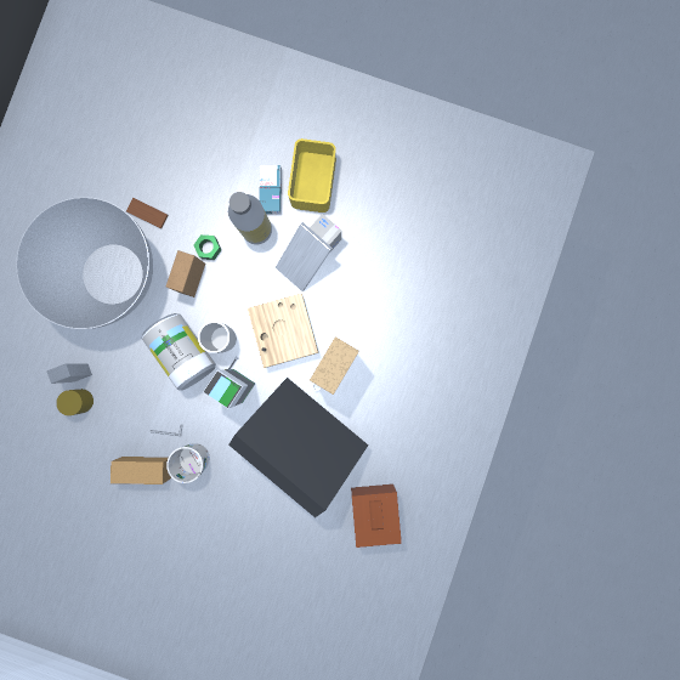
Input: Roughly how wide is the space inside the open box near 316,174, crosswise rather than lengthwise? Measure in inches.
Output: 2.4 inches
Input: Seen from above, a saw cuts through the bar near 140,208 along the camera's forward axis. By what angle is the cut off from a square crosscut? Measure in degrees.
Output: 26 degrees
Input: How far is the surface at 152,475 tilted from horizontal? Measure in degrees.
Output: 0 degrees
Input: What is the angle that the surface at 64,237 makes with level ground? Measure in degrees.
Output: 61 degrees
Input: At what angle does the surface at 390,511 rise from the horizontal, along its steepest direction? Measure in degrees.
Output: 0 degrees
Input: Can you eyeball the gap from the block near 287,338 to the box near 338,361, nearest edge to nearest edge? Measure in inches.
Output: 0.6 inches
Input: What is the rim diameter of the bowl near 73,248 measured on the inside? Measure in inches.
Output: 7.9 inches
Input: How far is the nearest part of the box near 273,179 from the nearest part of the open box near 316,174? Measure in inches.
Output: 0.6 inches
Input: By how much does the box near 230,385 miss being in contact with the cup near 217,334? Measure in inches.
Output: 1.2 inches
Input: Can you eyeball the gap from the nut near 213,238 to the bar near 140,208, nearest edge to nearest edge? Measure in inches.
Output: 2.8 inches
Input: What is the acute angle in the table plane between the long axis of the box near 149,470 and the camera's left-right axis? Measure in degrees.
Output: 1 degree
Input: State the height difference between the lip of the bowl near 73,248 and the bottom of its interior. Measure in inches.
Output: 4.1 inches
